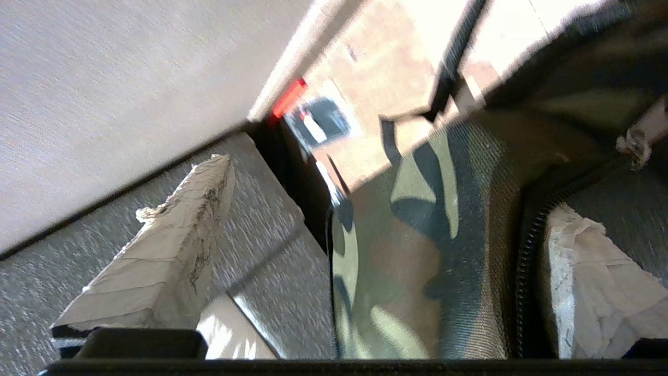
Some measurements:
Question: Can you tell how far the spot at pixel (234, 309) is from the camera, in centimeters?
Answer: 69.8 centimeters

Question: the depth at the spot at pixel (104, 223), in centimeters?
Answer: 59.1 centimeters

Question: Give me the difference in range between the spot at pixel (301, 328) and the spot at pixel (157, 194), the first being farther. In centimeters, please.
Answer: 11.1 centimeters

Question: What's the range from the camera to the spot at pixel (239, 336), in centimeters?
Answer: 69.4 centimeters

